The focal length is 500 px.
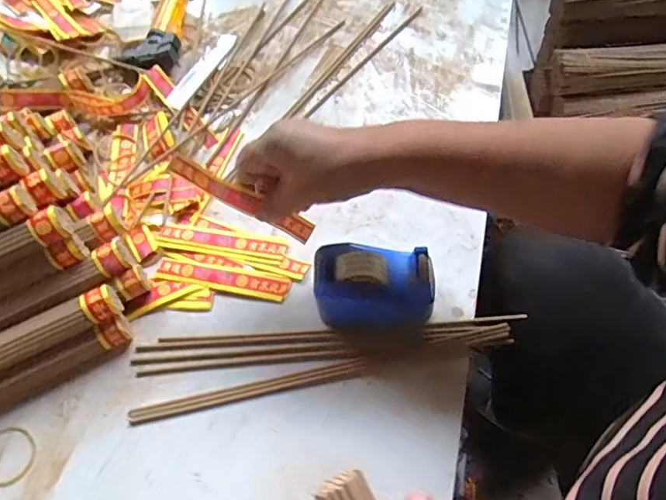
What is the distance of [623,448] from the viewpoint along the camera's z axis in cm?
23.7

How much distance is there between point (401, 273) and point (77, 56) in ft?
1.525

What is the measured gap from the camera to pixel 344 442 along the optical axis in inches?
15.36

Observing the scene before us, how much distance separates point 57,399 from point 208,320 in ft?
0.440

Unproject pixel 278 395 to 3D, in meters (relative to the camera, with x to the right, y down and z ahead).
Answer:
(-0.044, 0.120, 0.412)

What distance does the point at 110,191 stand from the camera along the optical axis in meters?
0.517

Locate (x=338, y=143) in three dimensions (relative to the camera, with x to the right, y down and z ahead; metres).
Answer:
(0.005, -0.072, 0.353)

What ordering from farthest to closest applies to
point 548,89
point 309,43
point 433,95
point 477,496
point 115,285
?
point 548,89 → point 477,496 → point 309,43 → point 433,95 → point 115,285

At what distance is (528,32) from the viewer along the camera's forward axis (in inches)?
34.68

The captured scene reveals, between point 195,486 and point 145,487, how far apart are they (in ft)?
0.129

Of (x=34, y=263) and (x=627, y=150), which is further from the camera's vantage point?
(x=34, y=263)

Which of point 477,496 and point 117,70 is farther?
point 477,496

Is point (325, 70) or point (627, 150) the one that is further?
point (325, 70)

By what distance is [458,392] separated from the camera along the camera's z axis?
40.2 centimetres

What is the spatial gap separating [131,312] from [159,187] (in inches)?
5.01

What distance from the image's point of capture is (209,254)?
0.477m

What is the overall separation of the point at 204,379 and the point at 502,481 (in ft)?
1.758

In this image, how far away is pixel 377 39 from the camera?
0.595 metres

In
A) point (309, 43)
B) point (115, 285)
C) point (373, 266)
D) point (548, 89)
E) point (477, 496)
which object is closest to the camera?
point (373, 266)

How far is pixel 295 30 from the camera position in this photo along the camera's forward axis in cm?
61.6

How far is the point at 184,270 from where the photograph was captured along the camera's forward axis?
1.546 ft

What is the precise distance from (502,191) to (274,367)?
0.230m

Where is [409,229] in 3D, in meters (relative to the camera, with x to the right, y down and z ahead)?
(0.073, -0.019, 0.474)
